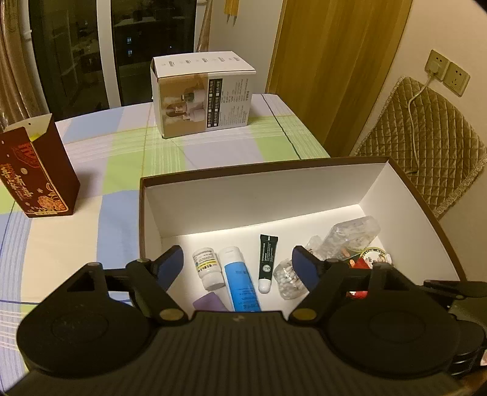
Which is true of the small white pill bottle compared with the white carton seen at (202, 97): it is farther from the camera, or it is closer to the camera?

closer

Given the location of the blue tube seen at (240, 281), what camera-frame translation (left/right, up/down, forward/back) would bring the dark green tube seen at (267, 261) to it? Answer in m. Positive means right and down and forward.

(-0.035, +0.012, -0.036)

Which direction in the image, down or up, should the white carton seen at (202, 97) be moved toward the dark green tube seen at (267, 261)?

down

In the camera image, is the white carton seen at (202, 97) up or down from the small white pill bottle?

up

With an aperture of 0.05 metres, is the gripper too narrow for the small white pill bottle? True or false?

False.

